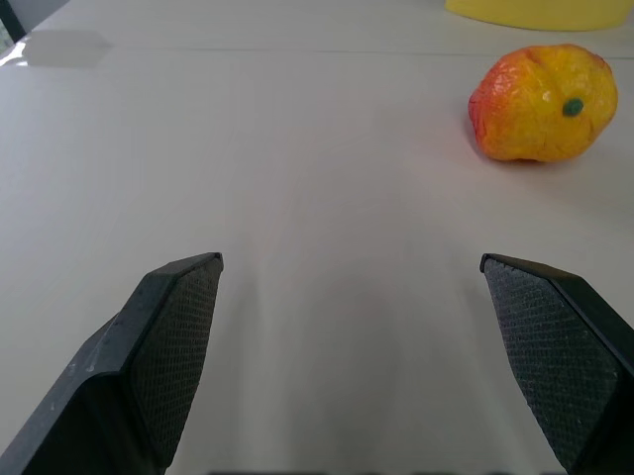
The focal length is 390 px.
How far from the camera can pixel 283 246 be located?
0.505ft

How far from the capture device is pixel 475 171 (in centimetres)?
19.1

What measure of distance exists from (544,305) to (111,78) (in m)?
0.289

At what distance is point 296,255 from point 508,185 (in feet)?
0.356

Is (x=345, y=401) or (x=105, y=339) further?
(x=345, y=401)

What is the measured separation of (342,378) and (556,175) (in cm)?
15.0

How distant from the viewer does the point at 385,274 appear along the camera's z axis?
141mm

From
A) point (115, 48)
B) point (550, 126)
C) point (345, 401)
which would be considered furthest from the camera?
point (115, 48)

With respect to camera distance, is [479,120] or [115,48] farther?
[115,48]

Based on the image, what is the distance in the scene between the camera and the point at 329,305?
13.4 cm

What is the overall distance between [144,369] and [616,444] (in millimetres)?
76

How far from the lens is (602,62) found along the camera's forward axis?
16.2cm

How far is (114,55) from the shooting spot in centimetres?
28.8

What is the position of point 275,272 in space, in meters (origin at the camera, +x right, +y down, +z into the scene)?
(-0.015, 0.012, 0.145)

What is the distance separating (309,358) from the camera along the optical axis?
122 mm

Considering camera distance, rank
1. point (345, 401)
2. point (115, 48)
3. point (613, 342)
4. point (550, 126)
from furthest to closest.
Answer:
point (115, 48) → point (550, 126) → point (345, 401) → point (613, 342)

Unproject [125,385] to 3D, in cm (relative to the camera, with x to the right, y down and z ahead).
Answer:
(-2.8, 2.2, 5.8)

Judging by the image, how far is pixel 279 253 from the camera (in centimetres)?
15.1

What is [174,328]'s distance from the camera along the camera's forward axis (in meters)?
0.072

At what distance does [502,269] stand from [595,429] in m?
0.039

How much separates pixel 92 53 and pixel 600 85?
32.5 centimetres

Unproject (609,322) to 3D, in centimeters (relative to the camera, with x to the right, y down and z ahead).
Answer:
(4.9, 1.4, 6.4)

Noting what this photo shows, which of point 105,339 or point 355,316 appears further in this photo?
point 355,316
